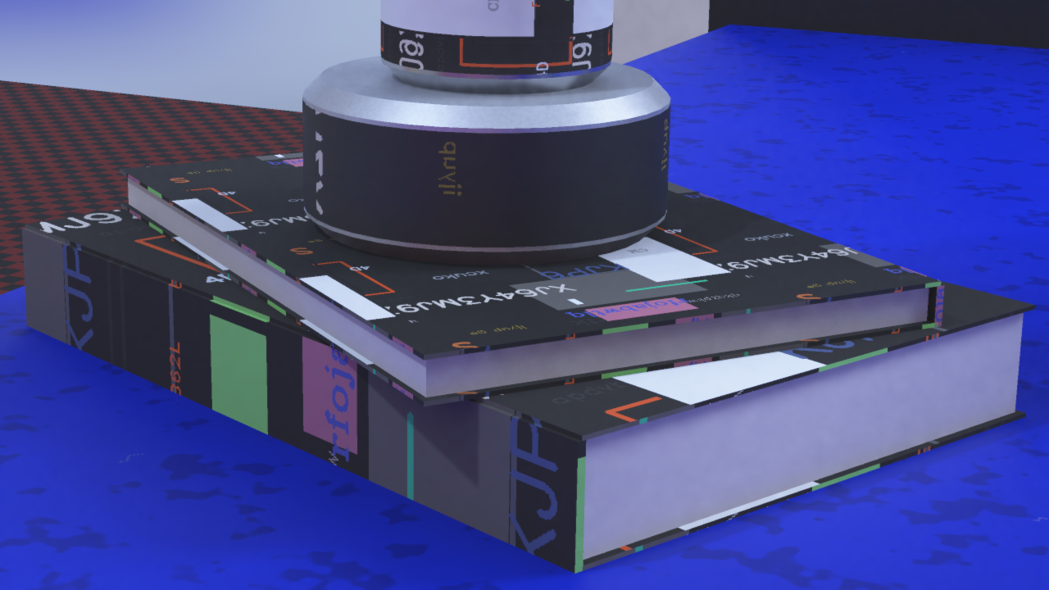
In reality, the can at (x=484, y=166) is 3.7 cm wide.
A ruler laid along the can at (x=484, y=166) would read about 8.3 cm.
